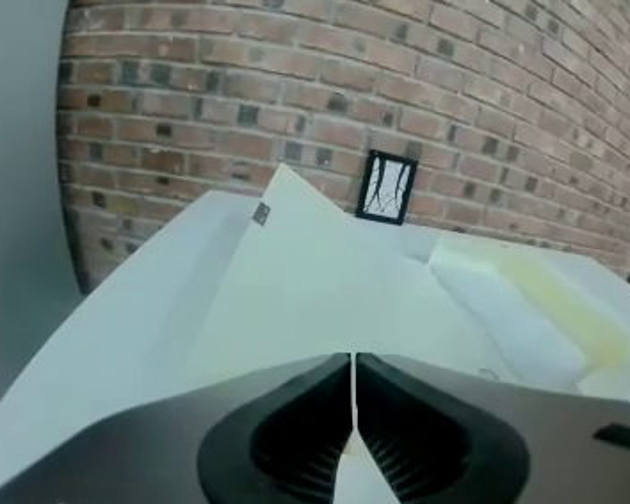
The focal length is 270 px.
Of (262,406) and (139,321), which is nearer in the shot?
(262,406)

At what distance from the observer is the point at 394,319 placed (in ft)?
0.992

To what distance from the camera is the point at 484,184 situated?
57.7cm

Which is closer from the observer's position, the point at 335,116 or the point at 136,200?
the point at 335,116

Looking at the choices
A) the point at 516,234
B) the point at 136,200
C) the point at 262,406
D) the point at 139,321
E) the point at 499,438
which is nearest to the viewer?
the point at 499,438

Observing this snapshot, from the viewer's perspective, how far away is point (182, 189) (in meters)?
0.571

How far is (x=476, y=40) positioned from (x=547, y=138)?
32.9 cm

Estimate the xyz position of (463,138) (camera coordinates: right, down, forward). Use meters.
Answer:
(0.338, -0.259, 0.522)

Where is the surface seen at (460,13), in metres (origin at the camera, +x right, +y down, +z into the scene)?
(0.294, -0.498, 0.383)

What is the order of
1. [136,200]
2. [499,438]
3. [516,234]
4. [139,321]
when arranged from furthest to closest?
[516,234] > [136,200] > [139,321] > [499,438]

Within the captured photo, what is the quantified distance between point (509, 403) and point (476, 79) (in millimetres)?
650

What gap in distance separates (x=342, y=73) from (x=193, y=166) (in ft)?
1.214

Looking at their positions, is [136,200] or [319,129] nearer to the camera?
[319,129]

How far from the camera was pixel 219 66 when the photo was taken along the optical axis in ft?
1.476

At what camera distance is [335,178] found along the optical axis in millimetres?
568

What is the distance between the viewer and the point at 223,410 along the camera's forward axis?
7.1cm

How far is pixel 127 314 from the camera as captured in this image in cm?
24.1

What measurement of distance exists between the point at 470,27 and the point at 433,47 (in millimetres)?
106

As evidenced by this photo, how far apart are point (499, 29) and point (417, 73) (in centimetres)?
23.8

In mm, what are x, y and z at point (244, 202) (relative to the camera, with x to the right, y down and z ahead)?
(-148, -102, 550)

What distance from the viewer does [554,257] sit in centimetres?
60.3

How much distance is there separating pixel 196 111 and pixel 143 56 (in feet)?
0.565

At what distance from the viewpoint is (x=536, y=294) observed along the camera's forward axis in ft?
1.248
